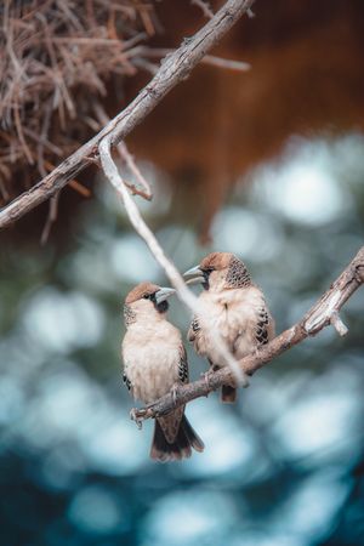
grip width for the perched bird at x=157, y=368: 4.9 centimetres
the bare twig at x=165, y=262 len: 15.9 centimetres
